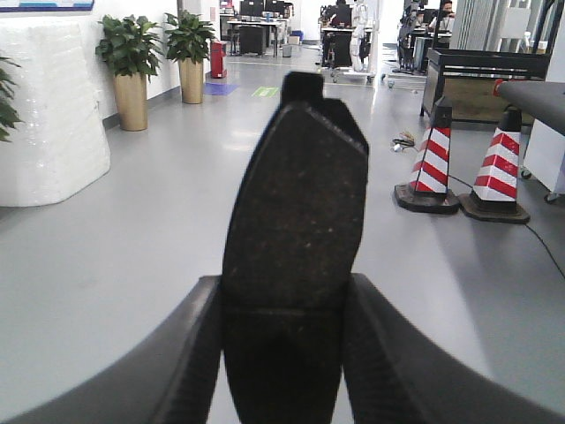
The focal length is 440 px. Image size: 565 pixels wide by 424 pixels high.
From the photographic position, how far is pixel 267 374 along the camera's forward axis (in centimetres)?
11.6

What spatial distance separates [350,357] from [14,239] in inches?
100.12

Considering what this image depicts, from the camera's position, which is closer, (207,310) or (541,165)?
(207,310)

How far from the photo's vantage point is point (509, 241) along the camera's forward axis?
95.28 inches

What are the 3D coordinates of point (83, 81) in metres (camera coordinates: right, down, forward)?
(-1.275, -0.752, 2.834)

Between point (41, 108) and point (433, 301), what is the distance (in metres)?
2.26

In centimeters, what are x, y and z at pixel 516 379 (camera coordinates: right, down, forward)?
(80.7, 62.1, 150.7)

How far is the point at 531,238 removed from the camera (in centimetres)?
245.9

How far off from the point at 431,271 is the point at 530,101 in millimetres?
965

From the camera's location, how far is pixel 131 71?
3903mm

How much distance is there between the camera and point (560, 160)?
2.79 metres

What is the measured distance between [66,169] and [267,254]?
2885 millimetres

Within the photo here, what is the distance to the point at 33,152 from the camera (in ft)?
8.15

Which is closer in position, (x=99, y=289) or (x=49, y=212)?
(x=99, y=289)

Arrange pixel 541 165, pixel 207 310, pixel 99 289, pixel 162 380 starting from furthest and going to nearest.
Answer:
pixel 541 165 > pixel 99 289 > pixel 207 310 > pixel 162 380

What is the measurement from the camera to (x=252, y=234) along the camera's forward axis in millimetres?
118

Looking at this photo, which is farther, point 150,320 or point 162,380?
point 150,320

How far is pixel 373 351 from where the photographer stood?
0.09 metres

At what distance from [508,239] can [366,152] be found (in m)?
2.64

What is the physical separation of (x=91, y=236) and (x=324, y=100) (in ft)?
7.92

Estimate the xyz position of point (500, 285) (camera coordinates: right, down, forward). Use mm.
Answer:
(1010, 405, 2031)

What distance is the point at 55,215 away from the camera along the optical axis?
2507 mm

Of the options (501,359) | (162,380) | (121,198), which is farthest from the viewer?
(121,198)
